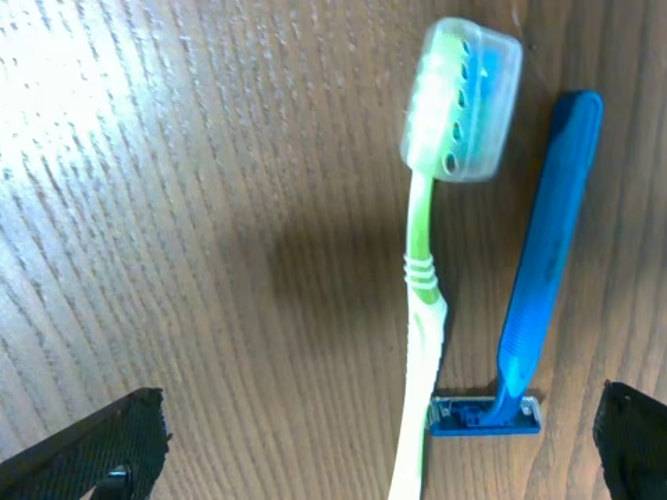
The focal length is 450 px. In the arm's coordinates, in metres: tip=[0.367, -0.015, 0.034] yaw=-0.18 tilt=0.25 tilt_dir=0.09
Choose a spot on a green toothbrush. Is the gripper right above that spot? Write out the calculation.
Green toothbrush: pixel (471, 57)
Where the gripper would land: (332, 307)
Error right in the image ≈ 0.032 m
Error up in the image ≈ 0.069 m
Image right, in the arm's axes = (cos(yaw), sin(yaw)) = (cos(-0.18), sin(-0.18)) = (0.984, -0.179)
Image up, in the arm's axes = (-sin(yaw), cos(yaw)) = (0.179, 0.984)
Move = error right × image right + error up × image up = 0.032 × (0.984, -0.179) + 0.069 × (0.179, 0.984) = (0.044, 0.062) m
Target = tip + move = (0.367, -0.015) + (0.044, 0.062) = (0.411, 0.047) m
Distance to move = √(0.044² + 0.062²) = 0.076 m
Lined up (within 0.02 m)? 0.076 ≥ 0.02, so no
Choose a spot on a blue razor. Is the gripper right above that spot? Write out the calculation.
Blue razor: pixel (502, 414)
Where the gripper would land: (332, 307)
Error right in the image ≈ 0.053 m
Error up in the image ≈ -0.038 m
Image right, in the arm's axes = (cos(yaw), sin(yaw)) = (cos(-0.18), sin(-0.18)) = (0.984, -0.179)
Image up, in the arm's axes = (-sin(yaw), cos(yaw)) = (0.179, 0.984)
Move = error right × image right + error up × image up = 0.053 × (0.984, -0.179) + (-0.038) × (0.179, 0.984) = (0.045, -0.047) m
Target = tip + move = (0.367, -0.015) + (0.045, -0.047) = (0.412, -0.062) m
Distance to move = √(0.045² + (-0.047)²) = 0.065 m
Lined up (within 0.02 m)? 0.065 ≥ 0.02, so no
